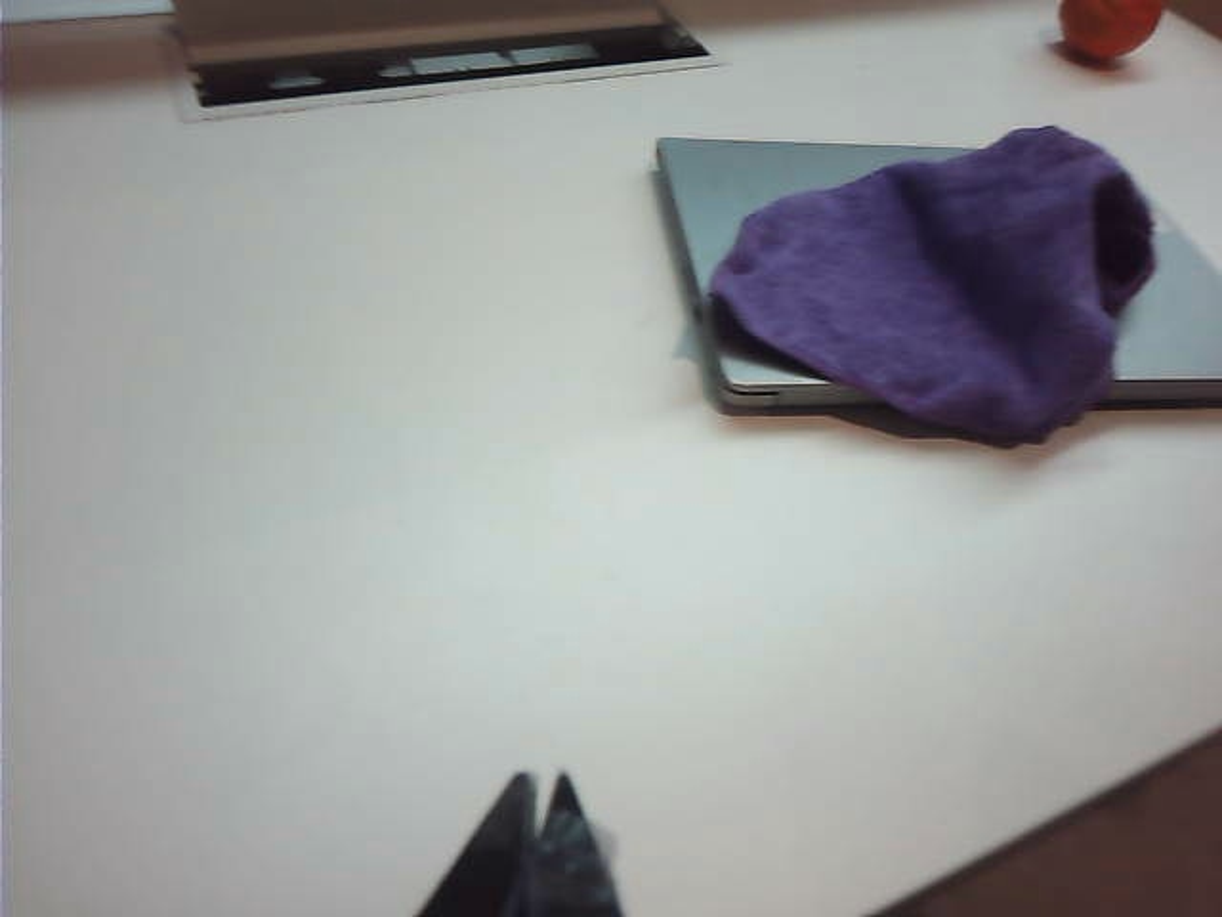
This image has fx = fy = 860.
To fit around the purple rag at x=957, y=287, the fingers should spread 18 centimetres.
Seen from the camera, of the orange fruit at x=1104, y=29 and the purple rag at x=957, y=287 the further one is the orange fruit.
